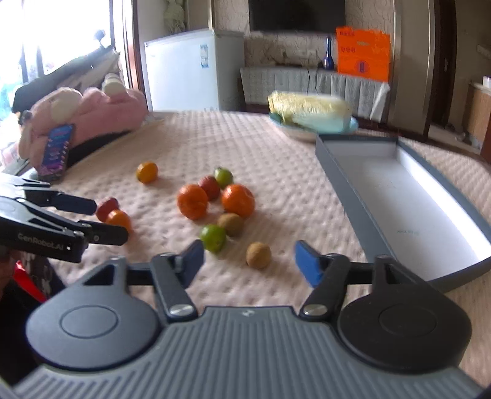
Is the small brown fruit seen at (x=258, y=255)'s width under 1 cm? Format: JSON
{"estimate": false}
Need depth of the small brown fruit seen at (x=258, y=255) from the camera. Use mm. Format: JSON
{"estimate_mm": 193}
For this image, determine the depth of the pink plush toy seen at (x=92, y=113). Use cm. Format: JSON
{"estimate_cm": 43.8}
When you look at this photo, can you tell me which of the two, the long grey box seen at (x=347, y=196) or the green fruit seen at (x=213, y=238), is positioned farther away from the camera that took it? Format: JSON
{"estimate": "long grey box"}
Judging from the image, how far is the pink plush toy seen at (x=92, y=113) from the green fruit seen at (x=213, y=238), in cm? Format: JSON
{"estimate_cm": 47.7}
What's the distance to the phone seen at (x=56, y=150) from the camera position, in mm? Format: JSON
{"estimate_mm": 372}
